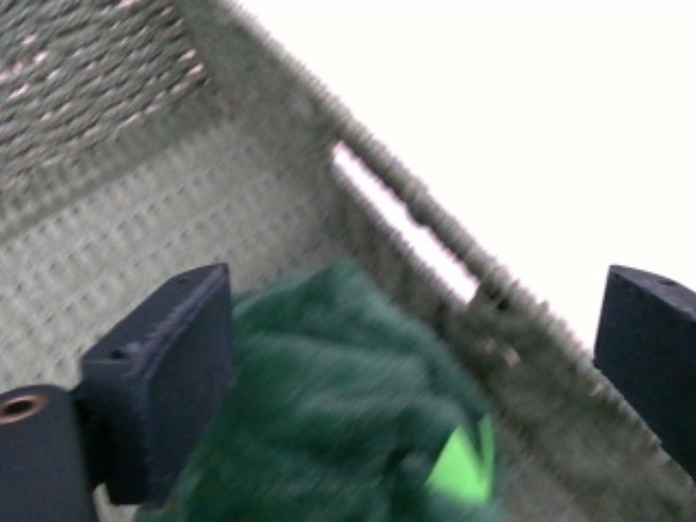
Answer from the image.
* **range to the spot at pixel [188, 377]:** 77 mm
* **closer to viewer the spot at pixel [244, 199] vs the spot at pixel [401, 59]:** the spot at pixel [244, 199]
* **distance camera to the spot at pixel [112, 414]:** 64 mm
* **range to the spot at pixel [603, 251]:** 255 mm
* **distance camera to the spot at pixel [233, 88]:** 259 mm
